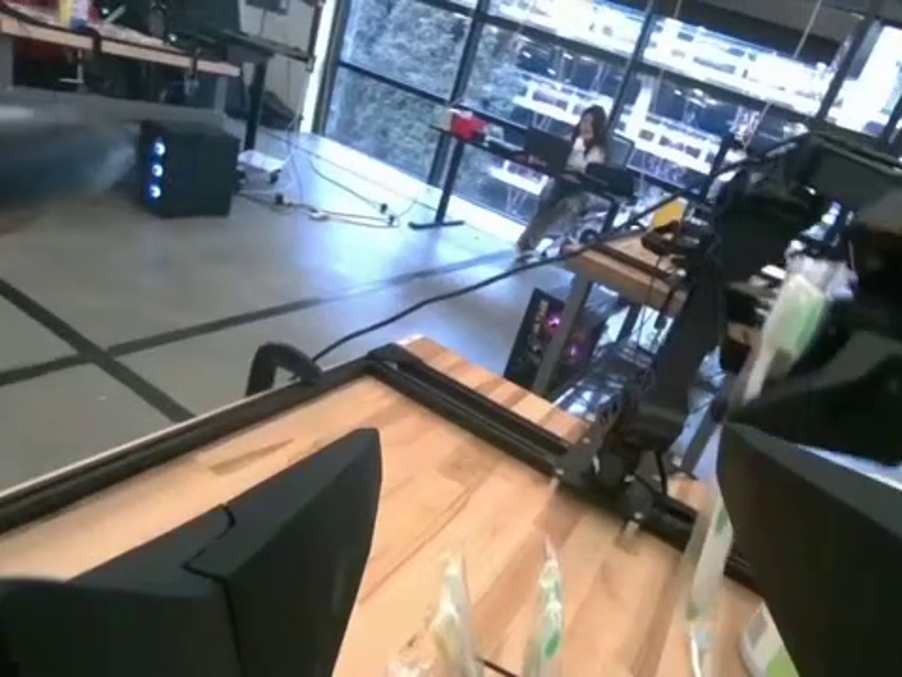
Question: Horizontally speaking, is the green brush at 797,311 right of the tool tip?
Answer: yep

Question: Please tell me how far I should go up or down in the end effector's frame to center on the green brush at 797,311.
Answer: 2.9 cm down

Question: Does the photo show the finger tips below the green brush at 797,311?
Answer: yep

